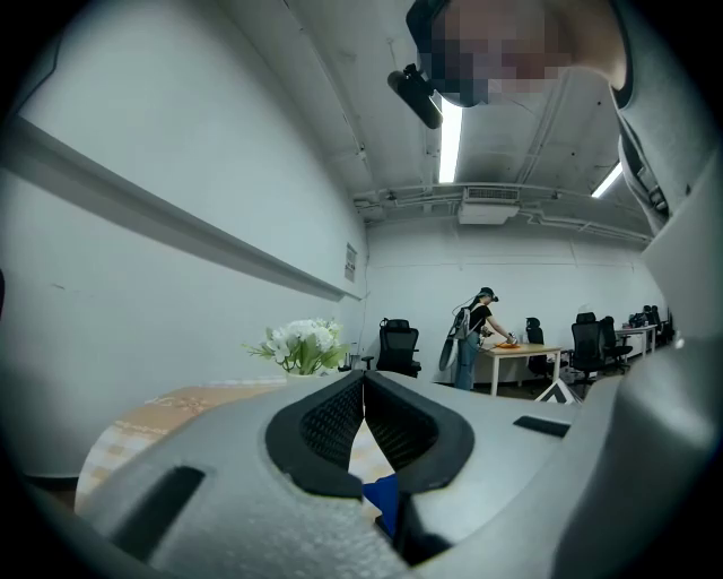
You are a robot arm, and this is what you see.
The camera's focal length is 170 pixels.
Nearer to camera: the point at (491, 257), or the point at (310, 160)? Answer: point at (310, 160)
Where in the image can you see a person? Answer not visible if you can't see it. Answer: (477, 330)
